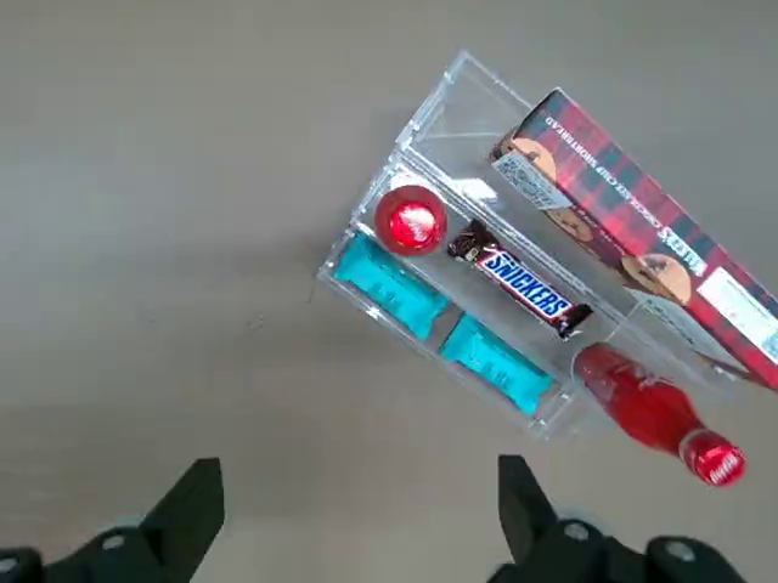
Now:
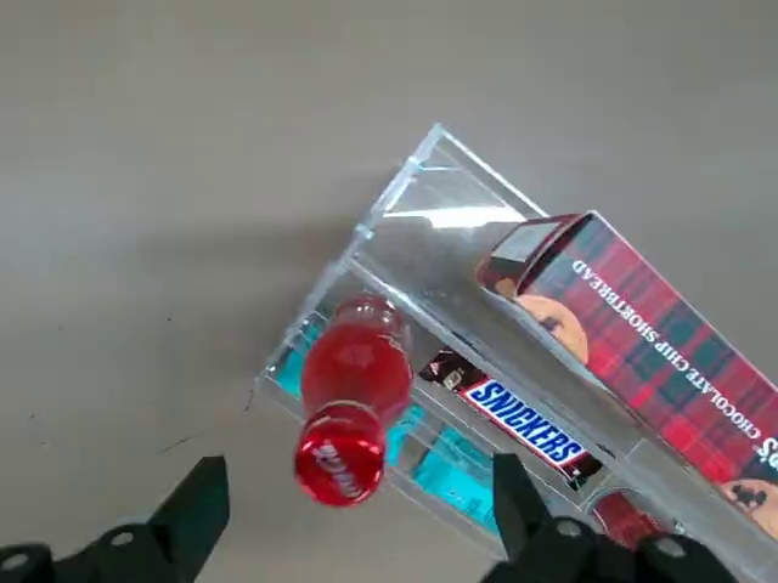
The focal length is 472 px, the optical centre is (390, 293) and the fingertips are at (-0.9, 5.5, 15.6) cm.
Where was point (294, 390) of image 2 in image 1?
[348, 277]
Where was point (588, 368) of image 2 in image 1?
[556, 185]
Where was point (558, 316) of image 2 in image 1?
[537, 151]
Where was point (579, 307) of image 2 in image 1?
[549, 145]
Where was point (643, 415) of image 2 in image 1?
[589, 214]
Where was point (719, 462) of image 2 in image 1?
[637, 243]
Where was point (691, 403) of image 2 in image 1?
[618, 206]
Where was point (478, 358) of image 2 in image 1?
[490, 225]
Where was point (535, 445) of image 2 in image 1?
[533, 302]
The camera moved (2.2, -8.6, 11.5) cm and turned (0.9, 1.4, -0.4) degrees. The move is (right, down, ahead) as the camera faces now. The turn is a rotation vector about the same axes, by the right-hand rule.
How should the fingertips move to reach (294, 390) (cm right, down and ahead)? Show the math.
In image 1: (348, 277)
Lens distortion: small
Without the rotation = (348, 277) rotated by (-0.9, -1.4, 0.4) degrees = (336, 284)
Disparity in y = 284 − 390 = -106 px
Pixels from centre = 284 − 293 = -9 px
Depth = (focal length × move down − pixels from centre × move ahead) / disparity = (472 × (-8.6) − (-9) × 11.5) / (-106) = (-4059.2 − (-103.5)) / (-106) = -3955.7 / (-106) = 37.3 cm
Right of the camera = (x − centre x) × depth / focal length = (294 − 390) × 37.3 / 472 = -7.6 cm
Down from the camera = (y − centre y) × depth / focal length = (390 − 293) × 37.3 / 472 = 7.7 cm
From the fingertips = (right, down, depth) − fingertips = (-7.6, 7.7, 37.3) − (-0.9, 5.5, 15.6) = (-6.7, 2.2, 21.7) cm
If I closed now, would that point be between the fingertips? no
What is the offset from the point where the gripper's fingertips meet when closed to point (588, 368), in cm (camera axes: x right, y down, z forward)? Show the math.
In image 1: (556, 185)
Lens distortion: small
Without the rotation = (556, 185) rotated by (-0.9, -1.4, 0.4) degrees = (543, 195)
Disparity in y = 195 − 368 = -173 px
Pixels from centre = 195 − 293 = -98 px
Depth = (focal length × move down − pixels from centre × move ahead) / disparity = (472 × (-8.6) − (-98) × 11.5) / (-173) = (-4059.2 − (-1127)) / (-173) = -2932.2 / (-173) = 16.9 cm
Right of the camera = (x − centre x) × depth / focal length = (588 − 390) × 16.9 / 472 = 7.1 cm
Down from the camera = (y − centre y) × depth / focal length = (368 − 293) × 16.9 / 472 = 2.7 cm
From the fingertips = (right, down, depth) − fingertips = (7.1, 2.7, 16.9) − (-0.9, 5.5, 15.6) = (8.0, -2.8, 1.3) cm
If I closed now, would that point be between the fingertips? no
